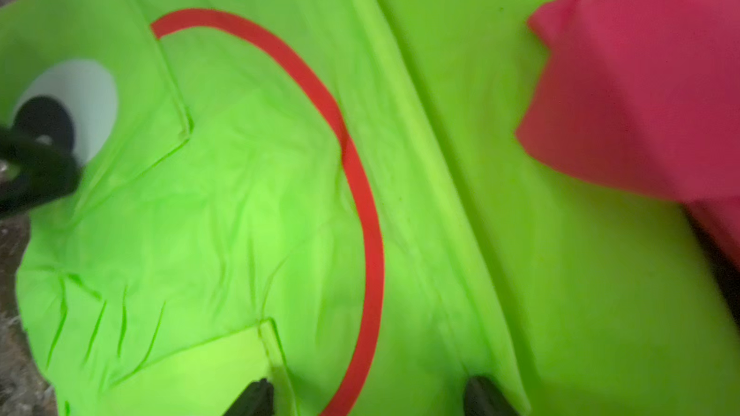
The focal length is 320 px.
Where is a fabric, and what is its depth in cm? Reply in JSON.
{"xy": [313, 191], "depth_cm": 10.6}
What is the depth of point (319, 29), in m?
0.109
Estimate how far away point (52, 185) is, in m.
0.111
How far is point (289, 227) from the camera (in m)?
0.107
